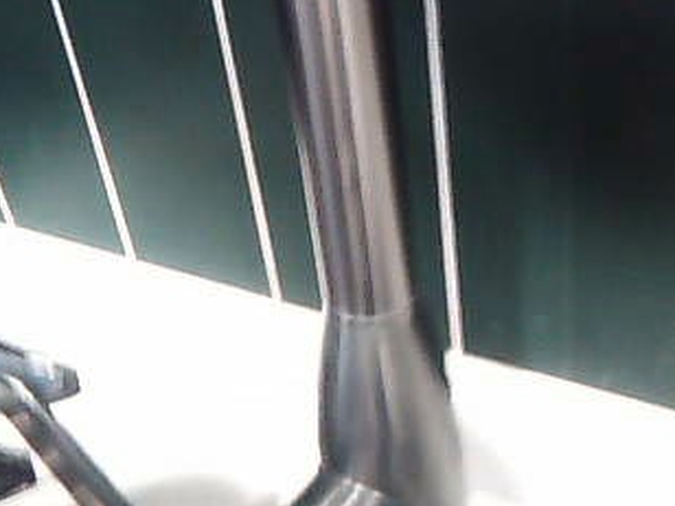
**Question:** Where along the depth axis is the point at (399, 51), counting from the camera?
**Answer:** Maybe 29.8 centimeters.

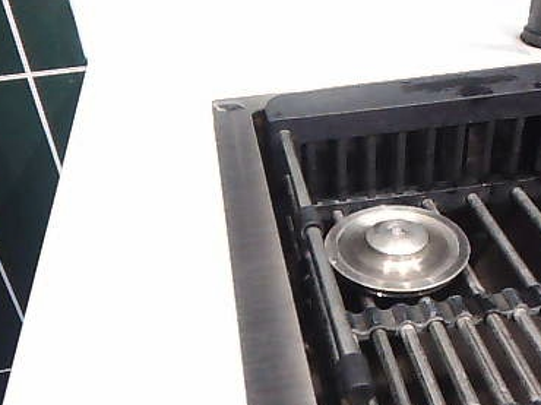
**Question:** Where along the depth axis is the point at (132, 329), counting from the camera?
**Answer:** Maybe 26.8 centimeters.

